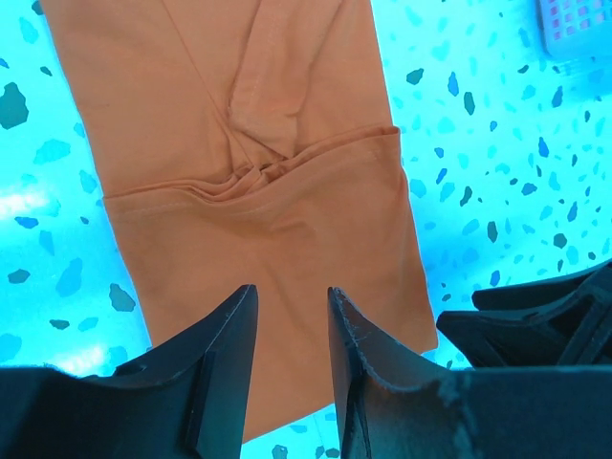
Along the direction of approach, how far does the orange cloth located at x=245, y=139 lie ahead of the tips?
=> About 0.124m
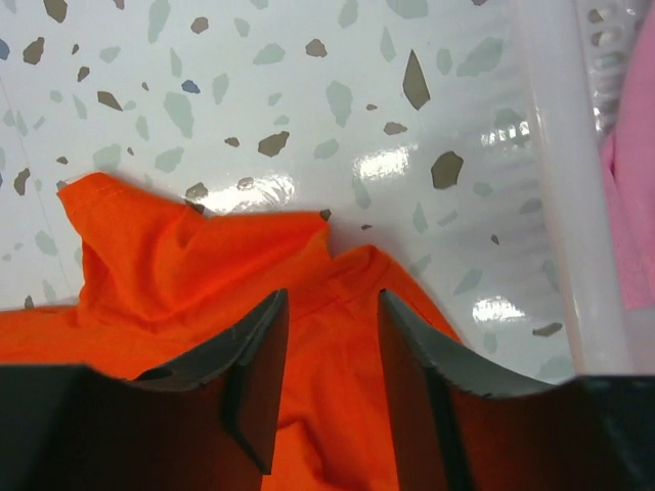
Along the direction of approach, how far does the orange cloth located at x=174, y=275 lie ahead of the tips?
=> About 0.056m
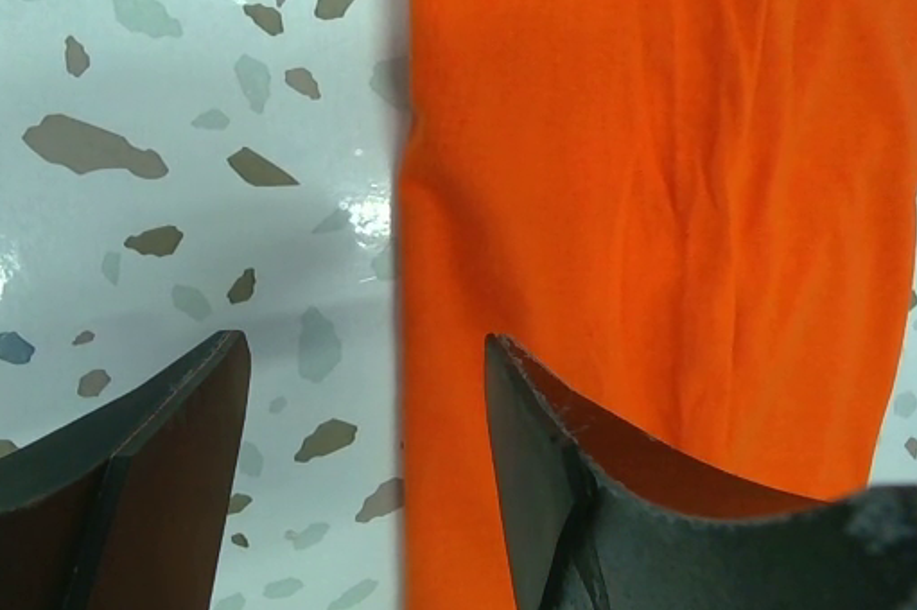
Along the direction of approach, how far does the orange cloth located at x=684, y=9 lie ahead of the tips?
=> About 0.100m
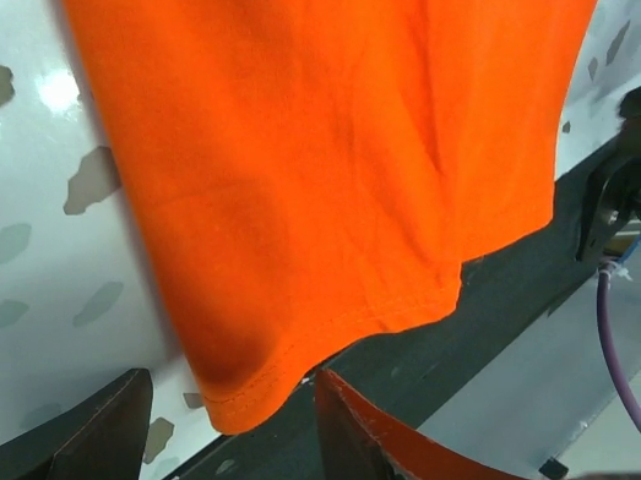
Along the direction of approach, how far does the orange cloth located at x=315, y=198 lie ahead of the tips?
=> About 0.043m
